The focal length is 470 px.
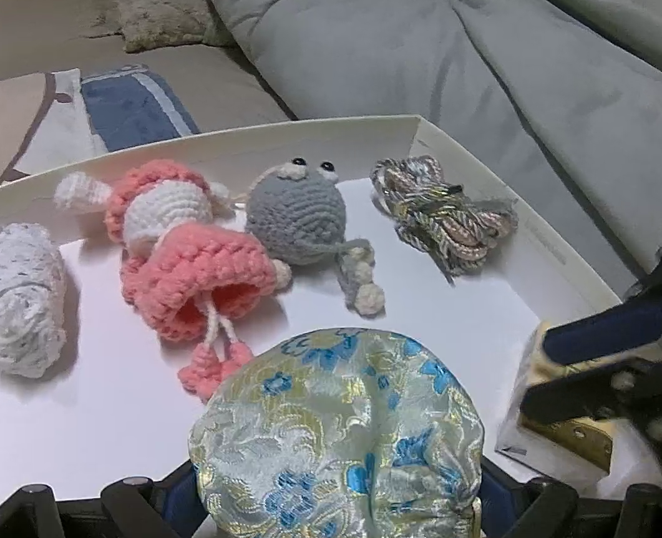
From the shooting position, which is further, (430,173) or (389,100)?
(389,100)

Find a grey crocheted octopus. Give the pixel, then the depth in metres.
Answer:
(298, 218), 0.224 metres

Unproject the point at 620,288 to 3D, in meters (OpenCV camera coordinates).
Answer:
(0.167, 0.005, 0.233)

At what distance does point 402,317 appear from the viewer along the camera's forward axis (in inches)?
9.49

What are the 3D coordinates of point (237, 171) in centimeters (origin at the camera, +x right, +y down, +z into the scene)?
(-5.6, -6.0, 27.4)

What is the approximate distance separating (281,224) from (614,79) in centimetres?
27.2

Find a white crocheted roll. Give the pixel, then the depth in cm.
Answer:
[16, 306], 16.1 cm

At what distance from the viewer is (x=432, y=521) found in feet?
0.326

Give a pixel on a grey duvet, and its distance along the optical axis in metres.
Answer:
[465,18], 0.368 metres

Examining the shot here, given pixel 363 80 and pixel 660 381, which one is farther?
pixel 363 80

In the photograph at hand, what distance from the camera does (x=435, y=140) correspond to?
1.030ft

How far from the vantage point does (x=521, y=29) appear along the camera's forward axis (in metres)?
0.335

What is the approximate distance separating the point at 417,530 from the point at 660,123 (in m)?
0.308

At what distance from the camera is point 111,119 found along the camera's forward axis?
1.095ft

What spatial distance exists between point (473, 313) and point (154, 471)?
0.608 feet

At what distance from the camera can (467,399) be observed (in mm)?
132

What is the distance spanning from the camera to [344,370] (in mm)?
131

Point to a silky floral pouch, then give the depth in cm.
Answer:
(341, 442), 11.3 cm

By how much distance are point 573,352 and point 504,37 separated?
28.0 cm

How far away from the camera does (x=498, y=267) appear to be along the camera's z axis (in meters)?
0.287

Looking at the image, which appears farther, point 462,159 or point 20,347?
point 462,159
